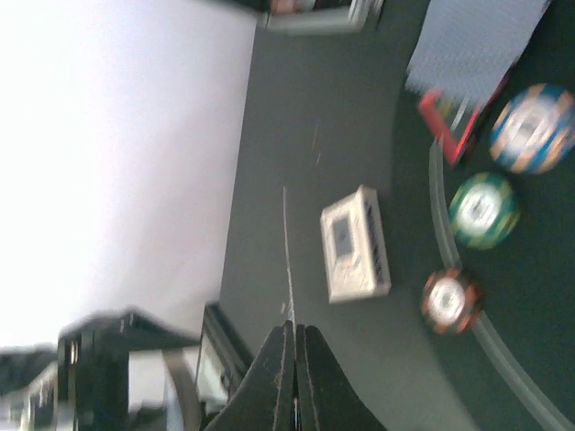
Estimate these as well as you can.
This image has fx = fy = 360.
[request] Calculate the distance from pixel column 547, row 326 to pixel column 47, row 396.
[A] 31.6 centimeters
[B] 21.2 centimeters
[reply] A
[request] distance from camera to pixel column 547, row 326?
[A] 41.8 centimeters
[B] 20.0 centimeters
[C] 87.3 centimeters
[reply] B
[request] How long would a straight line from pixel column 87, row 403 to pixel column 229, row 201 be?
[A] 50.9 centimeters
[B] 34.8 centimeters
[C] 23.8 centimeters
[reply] A
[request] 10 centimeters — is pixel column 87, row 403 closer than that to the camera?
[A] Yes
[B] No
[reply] B
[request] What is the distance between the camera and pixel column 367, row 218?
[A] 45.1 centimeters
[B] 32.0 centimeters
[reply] B
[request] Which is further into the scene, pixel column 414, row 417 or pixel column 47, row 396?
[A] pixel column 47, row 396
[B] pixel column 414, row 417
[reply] B
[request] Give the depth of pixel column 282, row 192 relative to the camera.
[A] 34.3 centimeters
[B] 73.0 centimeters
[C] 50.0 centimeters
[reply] C
